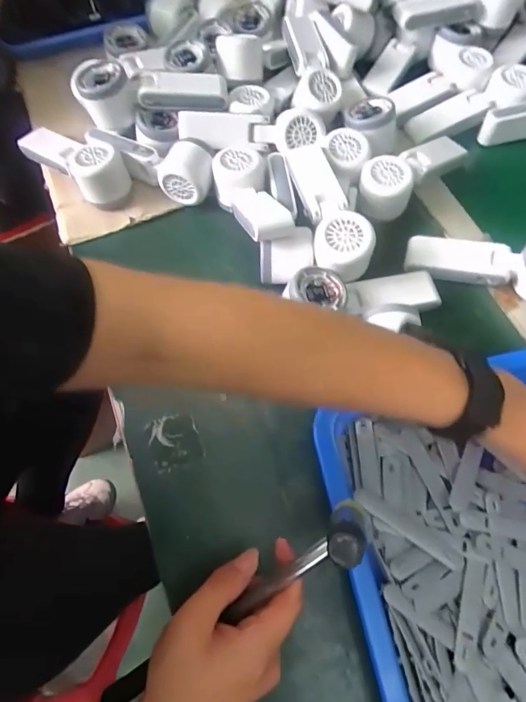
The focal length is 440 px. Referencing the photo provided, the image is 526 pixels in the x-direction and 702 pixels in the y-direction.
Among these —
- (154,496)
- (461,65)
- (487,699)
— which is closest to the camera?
(487,699)

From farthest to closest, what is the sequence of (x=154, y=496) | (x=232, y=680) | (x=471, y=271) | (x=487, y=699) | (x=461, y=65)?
(x=461, y=65), (x=471, y=271), (x=154, y=496), (x=487, y=699), (x=232, y=680)

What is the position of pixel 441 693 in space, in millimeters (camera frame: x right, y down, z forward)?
(127, 243, 315)

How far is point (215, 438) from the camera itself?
42.6 centimetres

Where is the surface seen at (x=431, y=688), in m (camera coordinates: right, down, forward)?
(0.121, 0.242, 0.318)

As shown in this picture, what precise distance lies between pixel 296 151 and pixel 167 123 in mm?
175

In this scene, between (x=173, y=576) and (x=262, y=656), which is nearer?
(x=262, y=656)

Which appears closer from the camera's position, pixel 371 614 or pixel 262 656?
pixel 262 656

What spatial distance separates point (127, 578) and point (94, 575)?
48 millimetres

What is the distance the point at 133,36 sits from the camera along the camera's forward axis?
643 mm

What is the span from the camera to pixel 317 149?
20.53 inches

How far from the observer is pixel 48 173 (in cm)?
57.9

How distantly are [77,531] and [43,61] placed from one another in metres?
0.725

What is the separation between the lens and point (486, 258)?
0.469 m

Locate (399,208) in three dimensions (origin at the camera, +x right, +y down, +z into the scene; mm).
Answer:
(162, -168, 526)

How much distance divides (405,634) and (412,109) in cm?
60.3

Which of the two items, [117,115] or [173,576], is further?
[117,115]

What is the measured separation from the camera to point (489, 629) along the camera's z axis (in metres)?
0.330

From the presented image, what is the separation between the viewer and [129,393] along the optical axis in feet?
1.417

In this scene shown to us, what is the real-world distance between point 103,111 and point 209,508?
18.83 inches

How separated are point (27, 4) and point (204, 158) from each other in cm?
53.9

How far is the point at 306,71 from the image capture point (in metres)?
0.581

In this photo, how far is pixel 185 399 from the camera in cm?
44.0
